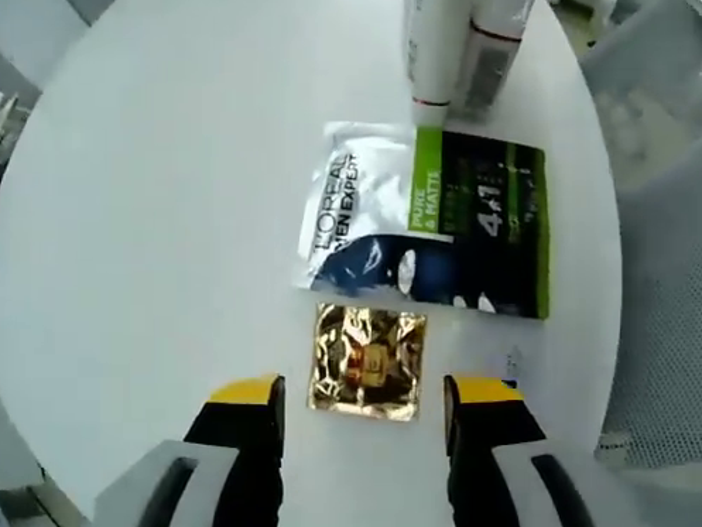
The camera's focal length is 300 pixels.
Looking at this photo, is the spot at pixel [514, 153] or the spot at pixel [425, 24] farther from where the picture was taken?
The spot at pixel [514, 153]
The spot at pixel [400, 441] or the spot at pixel [249, 139], which one's closer?
The spot at pixel [400, 441]
Which one is farther, camera-wise: the spot at pixel [271, 37] or the spot at pixel [547, 390]?
The spot at pixel [271, 37]
Is the spot at pixel [336, 151] less than 20 in out from the lens?
Yes
I'm wondering how far the spot at pixel [271, 37] is from the spot at pixel [336, 151]. [inches]
6.6 in
Checking: how far is the spot at pixel [514, 153] from the spot at pixel [547, 390] in inches?
6.2 in
